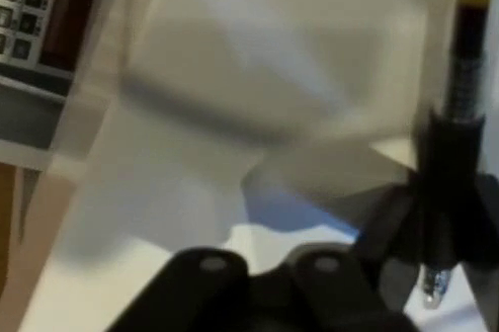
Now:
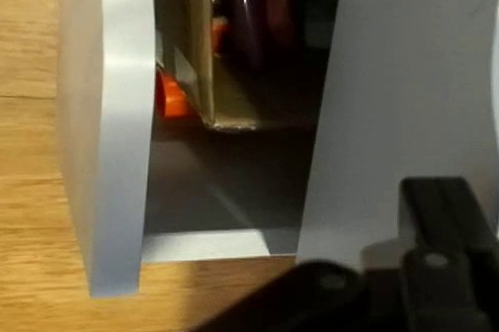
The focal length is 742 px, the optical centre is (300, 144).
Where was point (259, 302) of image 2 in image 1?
on the gripper
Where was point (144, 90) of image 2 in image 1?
out of view
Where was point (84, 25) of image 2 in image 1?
out of view
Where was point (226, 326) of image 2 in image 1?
on the gripper
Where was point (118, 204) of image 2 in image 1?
out of view
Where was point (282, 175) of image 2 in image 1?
out of view
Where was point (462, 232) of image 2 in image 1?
on the gripper
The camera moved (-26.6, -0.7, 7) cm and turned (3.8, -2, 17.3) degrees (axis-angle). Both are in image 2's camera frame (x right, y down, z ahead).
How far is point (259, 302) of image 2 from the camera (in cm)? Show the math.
In image 1: it moves with the camera, so can't triangulate
Estimated depth ≈ 11.5 cm
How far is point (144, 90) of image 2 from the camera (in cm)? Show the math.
In image 1: out of view, so can't triangulate
Estimated depth ≈ 23.4 cm
